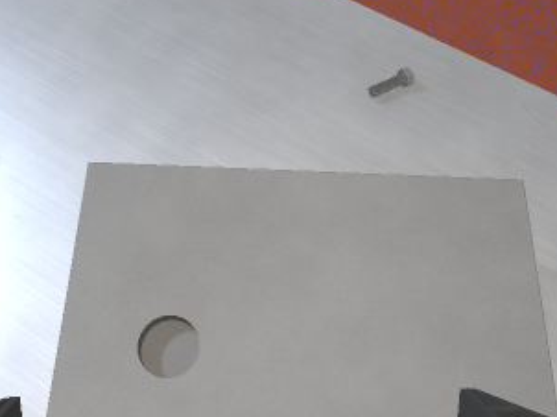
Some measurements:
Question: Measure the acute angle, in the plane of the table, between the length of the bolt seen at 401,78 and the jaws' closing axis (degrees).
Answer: 25 deg.

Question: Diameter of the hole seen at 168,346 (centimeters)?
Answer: 1.7 centimeters.

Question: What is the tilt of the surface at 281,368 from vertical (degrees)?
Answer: 90 deg.

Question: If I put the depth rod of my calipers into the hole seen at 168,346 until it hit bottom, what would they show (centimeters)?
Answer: 0.7 centimeters.

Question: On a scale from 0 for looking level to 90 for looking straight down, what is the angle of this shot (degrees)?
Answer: 67 deg.

